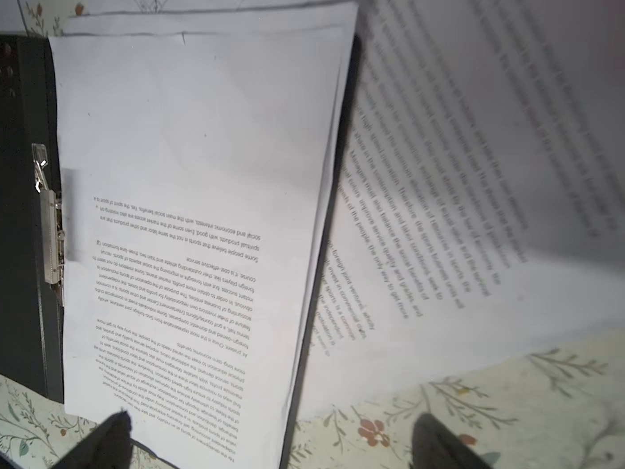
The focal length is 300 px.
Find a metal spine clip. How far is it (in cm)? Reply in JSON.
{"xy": [51, 202], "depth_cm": 22.7}
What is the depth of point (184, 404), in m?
0.237
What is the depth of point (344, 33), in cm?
14.8
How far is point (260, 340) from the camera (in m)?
0.198
